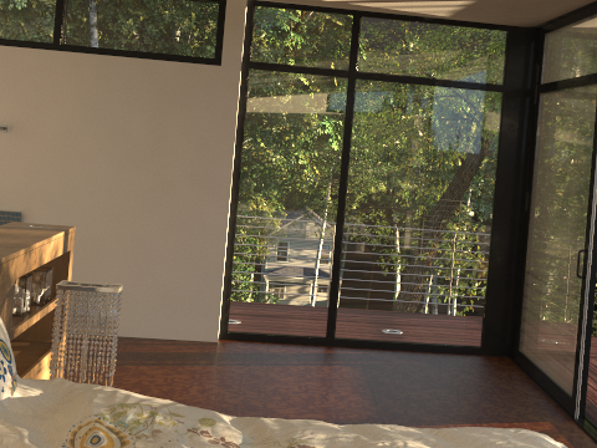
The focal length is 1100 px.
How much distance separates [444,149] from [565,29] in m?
1.40

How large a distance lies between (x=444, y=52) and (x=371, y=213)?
1315 millimetres

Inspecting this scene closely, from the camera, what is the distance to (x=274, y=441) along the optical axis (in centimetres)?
335

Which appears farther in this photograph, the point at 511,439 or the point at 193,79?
the point at 193,79

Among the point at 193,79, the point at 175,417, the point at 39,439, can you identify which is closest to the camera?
the point at 39,439

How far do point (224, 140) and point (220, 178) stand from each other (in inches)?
10.9

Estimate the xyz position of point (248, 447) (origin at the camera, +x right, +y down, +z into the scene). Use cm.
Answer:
(-14, 65, 333)

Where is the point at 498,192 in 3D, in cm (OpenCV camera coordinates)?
(149, -23, 815)

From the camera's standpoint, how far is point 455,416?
6.32 meters

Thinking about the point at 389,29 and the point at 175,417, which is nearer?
the point at 175,417

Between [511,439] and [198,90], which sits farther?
[198,90]

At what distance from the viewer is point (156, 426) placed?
3214 millimetres

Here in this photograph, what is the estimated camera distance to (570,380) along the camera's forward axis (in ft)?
21.4

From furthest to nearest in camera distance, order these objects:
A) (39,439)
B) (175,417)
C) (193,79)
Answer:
1. (193,79)
2. (175,417)
3. (39,439)

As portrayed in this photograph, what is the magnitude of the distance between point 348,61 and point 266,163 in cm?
96

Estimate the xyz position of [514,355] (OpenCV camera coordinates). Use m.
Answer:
(1.61, 0.99, 8.20)

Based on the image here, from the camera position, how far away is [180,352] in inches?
301

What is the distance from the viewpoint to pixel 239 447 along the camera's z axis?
3.29 metres

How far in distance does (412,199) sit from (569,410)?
7.32 ft

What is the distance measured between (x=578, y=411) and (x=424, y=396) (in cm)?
95

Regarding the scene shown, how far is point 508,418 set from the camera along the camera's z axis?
6332 mm

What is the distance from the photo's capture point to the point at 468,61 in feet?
26.5

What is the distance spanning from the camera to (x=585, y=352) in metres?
6.42
